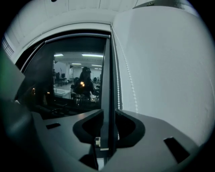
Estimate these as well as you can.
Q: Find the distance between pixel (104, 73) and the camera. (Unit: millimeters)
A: 229 mm
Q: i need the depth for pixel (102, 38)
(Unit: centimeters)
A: 40.1 cm
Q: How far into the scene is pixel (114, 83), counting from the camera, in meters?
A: 0.194 m
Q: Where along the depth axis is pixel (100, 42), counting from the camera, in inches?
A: 16.1 in
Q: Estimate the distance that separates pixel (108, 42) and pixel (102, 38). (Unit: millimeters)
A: 110 mm
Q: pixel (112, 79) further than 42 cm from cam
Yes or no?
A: No
